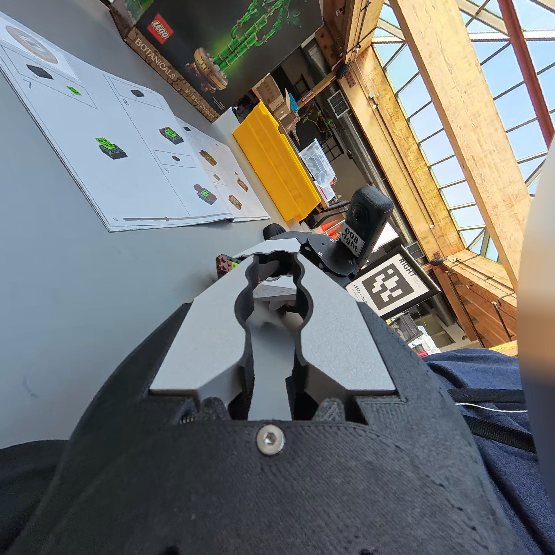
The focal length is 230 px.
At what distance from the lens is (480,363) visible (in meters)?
0.335

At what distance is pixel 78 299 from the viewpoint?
12.3cm

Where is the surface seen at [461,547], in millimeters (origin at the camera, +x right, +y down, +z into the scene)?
(29, 43, 37)

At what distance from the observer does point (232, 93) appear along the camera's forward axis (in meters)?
0.447

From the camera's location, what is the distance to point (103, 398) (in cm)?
6.2

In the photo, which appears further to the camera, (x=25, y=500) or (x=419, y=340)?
(x=419, y=340)

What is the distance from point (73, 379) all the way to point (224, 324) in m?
0.083

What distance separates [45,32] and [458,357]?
60.6 centimetres

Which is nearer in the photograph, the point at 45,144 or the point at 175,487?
the point at 175,487

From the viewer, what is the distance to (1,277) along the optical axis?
102mm

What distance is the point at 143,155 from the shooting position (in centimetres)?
23.0

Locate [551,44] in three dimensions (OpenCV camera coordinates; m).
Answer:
(5.121, -4.355, 4.345)

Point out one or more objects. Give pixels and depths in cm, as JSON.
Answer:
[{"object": "lego box", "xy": [225, 39], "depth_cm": 36.1}, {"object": "assembly", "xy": [224, 264], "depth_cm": 21.2}]

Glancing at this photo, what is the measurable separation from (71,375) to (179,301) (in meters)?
0.083

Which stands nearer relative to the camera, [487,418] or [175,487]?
[175,487]

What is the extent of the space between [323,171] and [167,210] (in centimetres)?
208.5

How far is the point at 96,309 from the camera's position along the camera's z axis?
129 mm

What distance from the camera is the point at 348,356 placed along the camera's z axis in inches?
2.85
